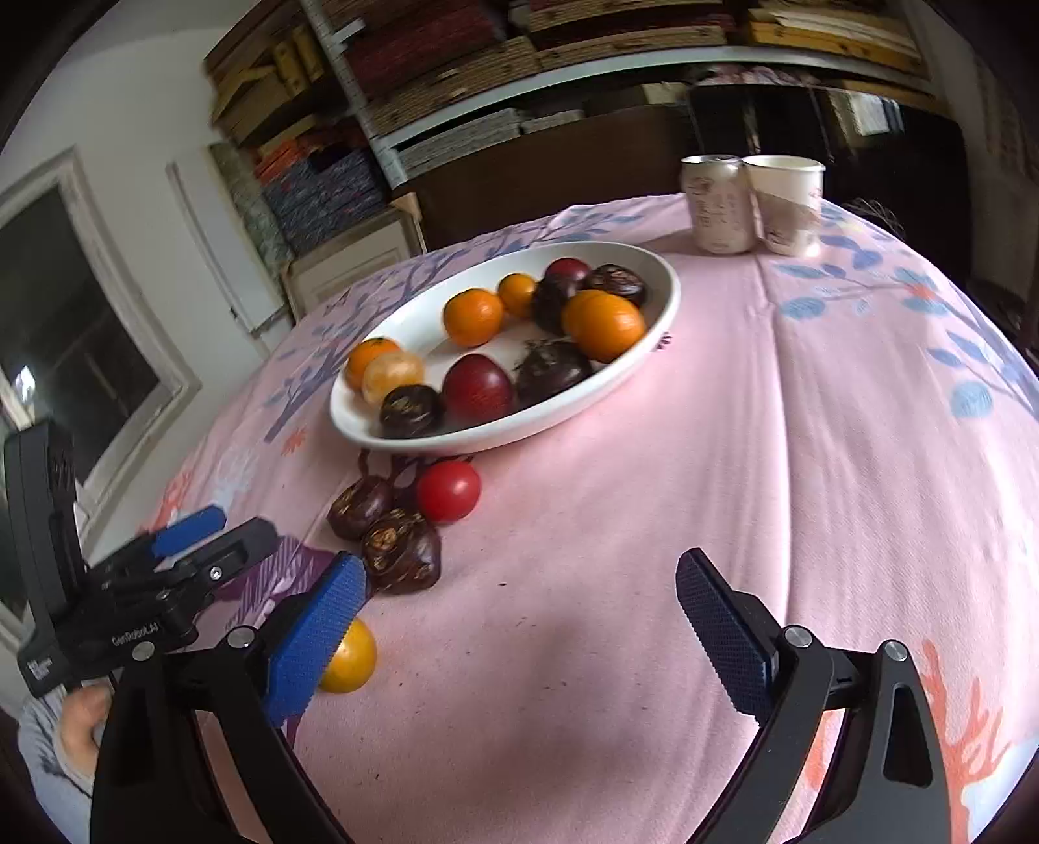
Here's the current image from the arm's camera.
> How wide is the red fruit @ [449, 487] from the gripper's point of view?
31 millimeters
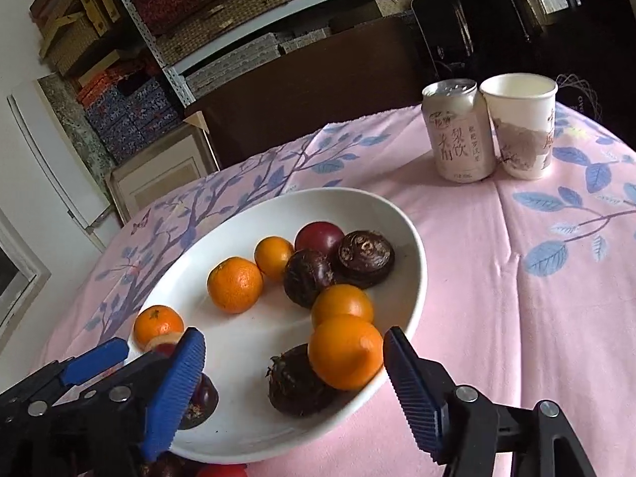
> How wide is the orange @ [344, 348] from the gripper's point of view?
36 millimeters
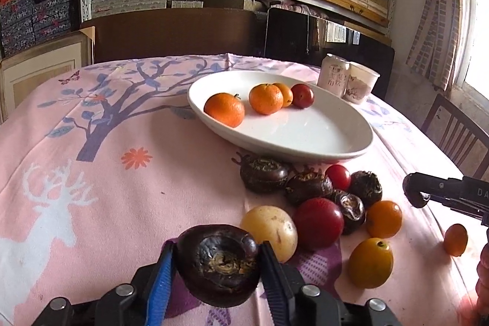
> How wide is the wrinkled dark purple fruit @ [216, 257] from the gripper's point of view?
39 millimeters
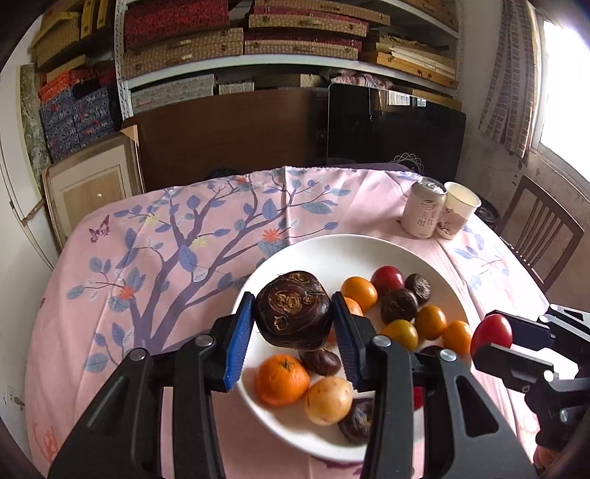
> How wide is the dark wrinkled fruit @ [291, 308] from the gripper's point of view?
38 millimeters
